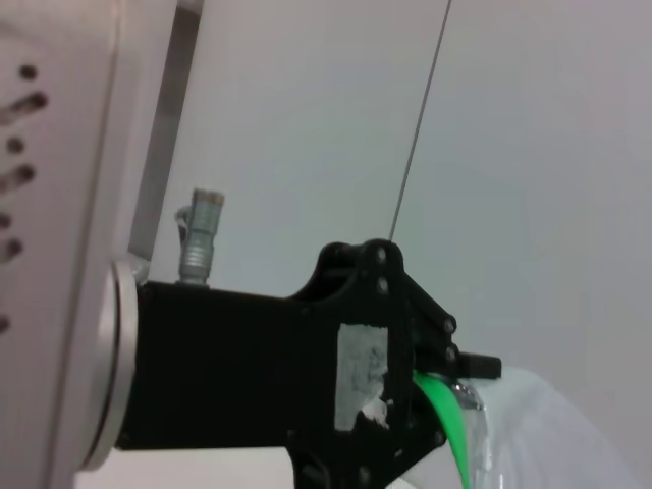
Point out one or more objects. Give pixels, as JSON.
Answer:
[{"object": "bag", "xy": [572, 433]}, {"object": "zipper", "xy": [450, 425]}]

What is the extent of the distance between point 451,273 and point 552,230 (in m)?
0.09

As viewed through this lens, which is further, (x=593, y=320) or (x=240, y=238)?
(x=240, y=238)

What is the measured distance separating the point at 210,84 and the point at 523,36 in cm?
37.9

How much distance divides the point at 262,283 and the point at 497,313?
0.866 feet

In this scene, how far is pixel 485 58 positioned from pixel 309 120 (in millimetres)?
189

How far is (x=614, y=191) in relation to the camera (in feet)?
1.37

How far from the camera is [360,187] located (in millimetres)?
572

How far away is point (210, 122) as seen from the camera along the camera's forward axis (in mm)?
719

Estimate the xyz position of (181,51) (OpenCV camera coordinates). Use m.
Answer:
(-0.178, -0.229, 0.730)

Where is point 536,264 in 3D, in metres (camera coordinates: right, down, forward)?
(0.148, 0.013, 0.453)

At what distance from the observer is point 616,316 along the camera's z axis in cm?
40.7

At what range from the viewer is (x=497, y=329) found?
0.47 metres

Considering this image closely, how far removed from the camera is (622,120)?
417 mm

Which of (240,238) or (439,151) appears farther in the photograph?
(240,238)

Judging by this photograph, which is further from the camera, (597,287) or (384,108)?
(384,108)

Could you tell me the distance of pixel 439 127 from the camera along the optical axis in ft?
1.73

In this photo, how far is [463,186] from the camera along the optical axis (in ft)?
1.66
